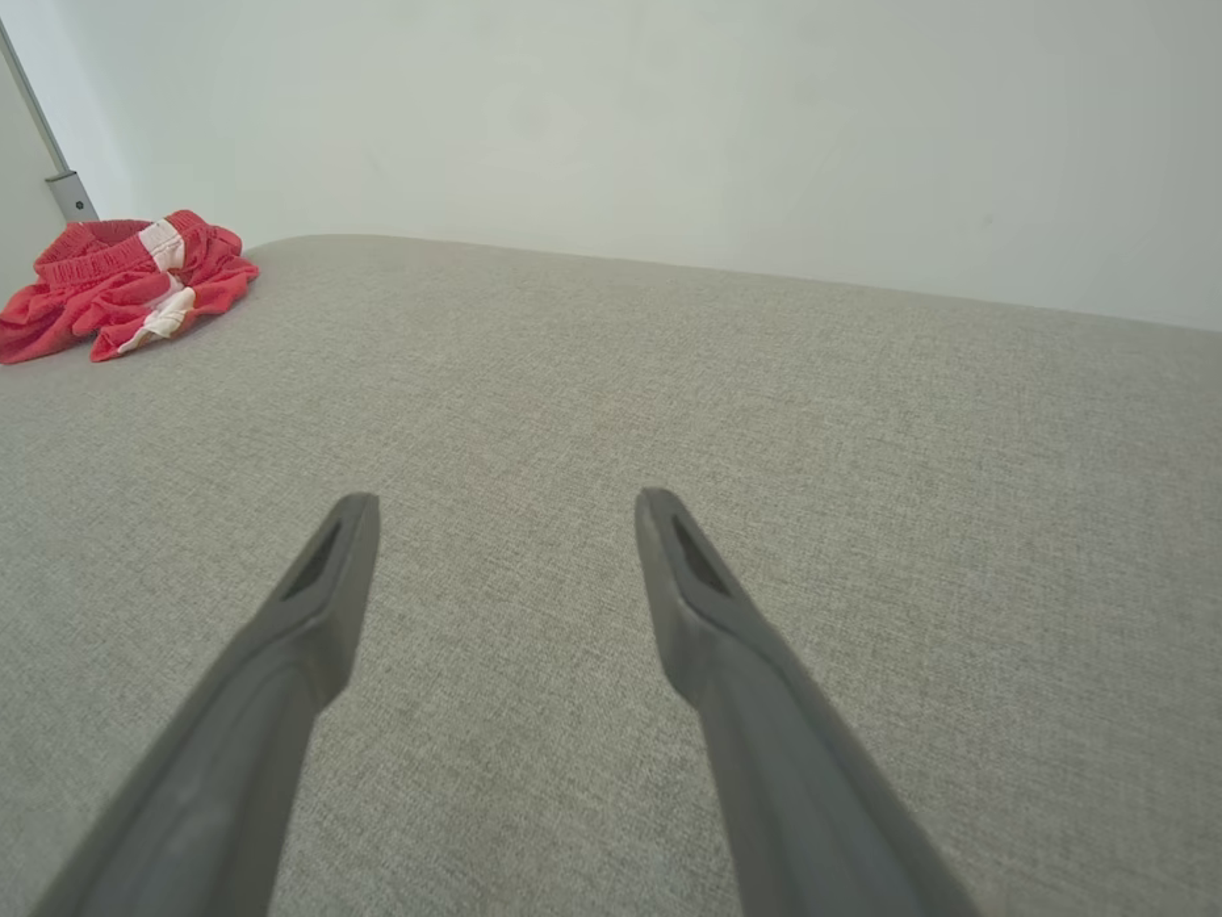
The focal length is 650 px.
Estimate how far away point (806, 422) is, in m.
0.241
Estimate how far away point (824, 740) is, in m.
0.066
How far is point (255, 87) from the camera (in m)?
0.745
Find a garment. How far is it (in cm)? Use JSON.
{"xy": [116, 287], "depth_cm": 41.2}
